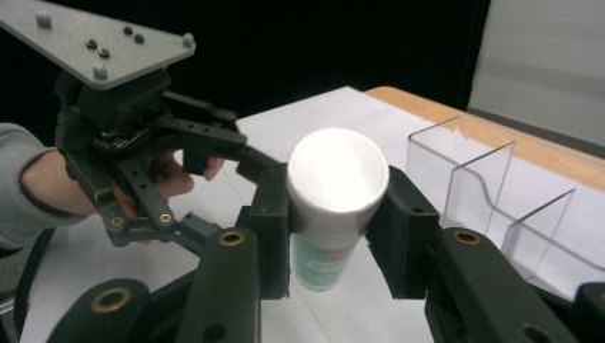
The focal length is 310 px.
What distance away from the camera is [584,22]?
1.12 m

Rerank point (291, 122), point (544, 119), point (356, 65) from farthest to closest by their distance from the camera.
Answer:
point (544, 119), point (356, 65), point (291, 122)

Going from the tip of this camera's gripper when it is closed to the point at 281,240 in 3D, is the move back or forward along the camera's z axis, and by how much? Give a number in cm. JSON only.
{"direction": "back", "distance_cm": 3.6}

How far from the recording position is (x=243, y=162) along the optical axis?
0.21 metres

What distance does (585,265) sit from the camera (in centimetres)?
14.1

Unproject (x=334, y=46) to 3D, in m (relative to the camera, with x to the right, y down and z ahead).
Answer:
(0.110, -0.421, 1.046)

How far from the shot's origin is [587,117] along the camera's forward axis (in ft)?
4.03

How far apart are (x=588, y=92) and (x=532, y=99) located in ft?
0.64

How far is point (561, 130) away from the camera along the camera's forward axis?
4.331 ft

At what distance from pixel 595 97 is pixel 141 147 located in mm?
1598

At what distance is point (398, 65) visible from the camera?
1.26 metres

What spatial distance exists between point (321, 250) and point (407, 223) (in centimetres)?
3.1

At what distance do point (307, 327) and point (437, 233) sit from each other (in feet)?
0.57

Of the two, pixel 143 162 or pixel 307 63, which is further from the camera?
pixel 307 63

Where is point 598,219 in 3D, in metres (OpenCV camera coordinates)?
(0.257, 0.042, 0.267)

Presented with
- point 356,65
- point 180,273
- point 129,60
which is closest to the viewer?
point 129,60

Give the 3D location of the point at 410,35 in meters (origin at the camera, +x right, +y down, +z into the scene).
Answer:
(0.414, -0.520, 1.182)

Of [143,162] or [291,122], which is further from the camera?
[291,122]

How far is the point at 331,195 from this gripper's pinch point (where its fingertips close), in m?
0.03

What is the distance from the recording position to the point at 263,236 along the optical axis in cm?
7.5

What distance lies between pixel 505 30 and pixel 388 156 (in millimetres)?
1379

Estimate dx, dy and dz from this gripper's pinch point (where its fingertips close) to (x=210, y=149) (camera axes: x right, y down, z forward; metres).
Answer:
(-0.069, -0.021, 0.093)

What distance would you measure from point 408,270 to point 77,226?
0.38 metres

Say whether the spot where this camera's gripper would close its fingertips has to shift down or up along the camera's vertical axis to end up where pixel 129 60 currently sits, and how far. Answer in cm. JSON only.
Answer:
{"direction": "up", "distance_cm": 6.0}

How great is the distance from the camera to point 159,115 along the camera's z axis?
0.20 meters

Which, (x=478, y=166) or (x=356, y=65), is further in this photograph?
(x=356, y=65)

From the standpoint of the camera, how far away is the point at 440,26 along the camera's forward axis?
1078 mm
